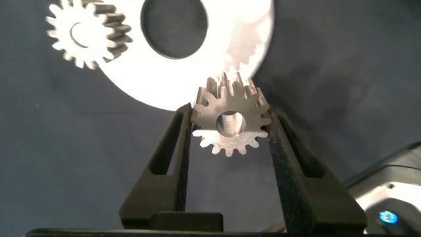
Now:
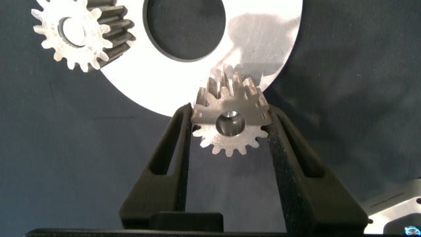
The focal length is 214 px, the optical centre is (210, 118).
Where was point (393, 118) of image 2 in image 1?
[355, 107]
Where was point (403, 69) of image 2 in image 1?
[359, 64]
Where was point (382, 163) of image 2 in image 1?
[351, 148]
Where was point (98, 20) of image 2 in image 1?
[103, 24]
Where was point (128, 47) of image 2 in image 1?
[126, 47]
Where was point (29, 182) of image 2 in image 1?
[29, 179]
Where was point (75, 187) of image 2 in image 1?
[74, 182]
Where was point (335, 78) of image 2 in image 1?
[304, 73]
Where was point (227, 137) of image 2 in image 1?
moved
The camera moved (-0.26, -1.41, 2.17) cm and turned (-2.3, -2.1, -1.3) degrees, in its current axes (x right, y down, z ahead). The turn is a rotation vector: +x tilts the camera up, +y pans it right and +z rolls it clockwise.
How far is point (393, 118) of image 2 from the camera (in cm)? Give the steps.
Same point in image 1: (355, 107)
Lens distortion: small
Corrected for the turn = (355, 107) rotated by (2.3, 2.1, 1.3) degrees = (367, 101)
Shift in x = 367 - 393 = -26 px
Pixels from centre = 367 - 210 = 157 px
Depth = (focal length * move right - pixels from centre * move ahead) / shift = (214 * (-0.26) - 157 * 2.17) / (-26) = (-55.64 - 340.69) / (-26) = -396.33 / (-26) = 15.2 cm
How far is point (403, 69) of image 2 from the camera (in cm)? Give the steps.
Same point in image 1: (359, 64)
Lens distortion: small
Corrected for the turn = (359, 64) rotated by (2.3, 2.1, 1.3) degrees = (374, 57)
Shift in x = 374 - 403 = -29 px
Pixels from centre = 374 - 210 = 164 px
Depth = (focal length * move right - pixels from centre * move ahead) / shift = (214 * (-0.26) - 164 * 2.17) / (-29) = (-55.64 - 355.88) / (-29) = -411.52 / (-29) = 14.2 cm
